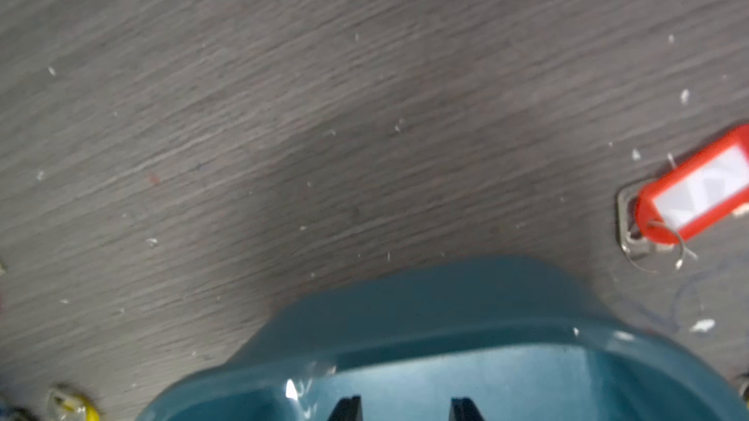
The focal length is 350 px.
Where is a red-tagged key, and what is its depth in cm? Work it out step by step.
Location: (739, 166)
Endpoints: (694, 155), (731, 212)
Span in pixels = √((731 - 694)² + (212 - 155)²) = 68 px
Physical span ≈ 2.3 cm
Distance = focal length × physical span / span in pixels = 350 × 2.3 / 68 = 11.8 cm
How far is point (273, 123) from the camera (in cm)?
13.3
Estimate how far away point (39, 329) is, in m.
0.179
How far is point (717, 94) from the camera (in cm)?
11.1
